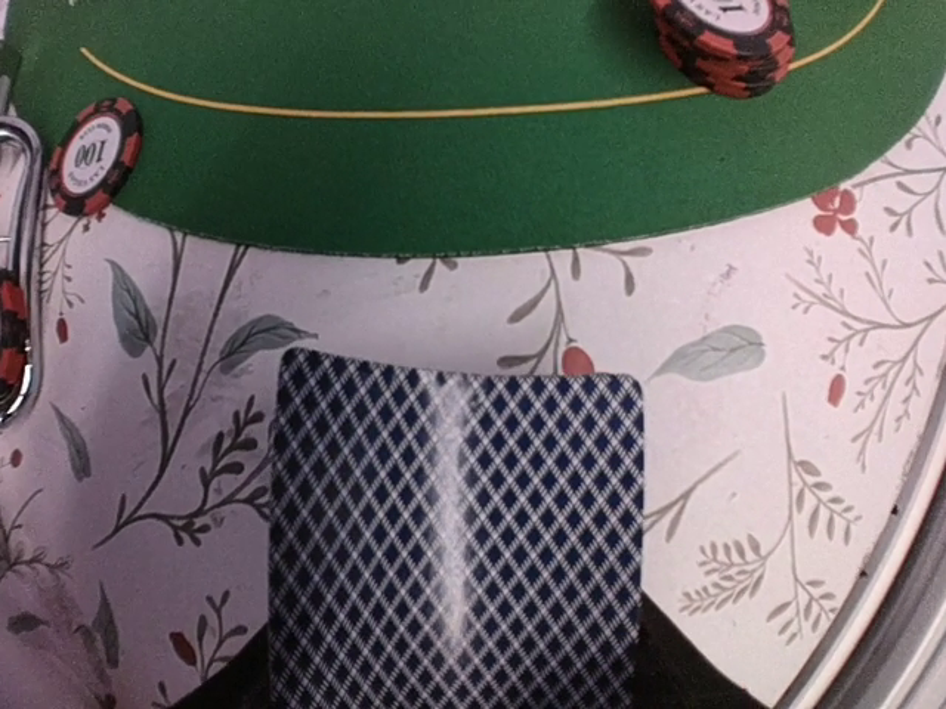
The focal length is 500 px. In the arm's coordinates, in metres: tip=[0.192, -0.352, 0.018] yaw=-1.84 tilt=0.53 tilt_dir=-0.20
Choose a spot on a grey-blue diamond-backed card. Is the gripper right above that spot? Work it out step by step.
Grey-blue diamond-backed card: pixel (454, 532)
Going straight down, the gripper lands at: (470, 602)
Error right in the image ≈ -0.001 m
Error up in the image ≈ 0.024 m
Image right, in the arm's axes = (cos(yaw), sin(yaw)) = (cos(-1.84), sin(-1.84)) = (-0.266, -0.964)
Image up, in the arm's axes = (-sin(yaw), cos(yaw)) = (0.964, -0.266)
Move = error right × image right + error up × image up = -0.001 × (-0.266, -0.964) + 0.024 × (0.964, -0.266) = (0.023, -0.005) m
Target = tip + move = (0.192, -0.352) + (0.023, -0.005) = (0.215, -0.357) m
Length of the move = √(0.023² + (-0.005)²) = 0.024 m
Lined up (within 0.02 m)? 0.024 ≥ 0.02, so no
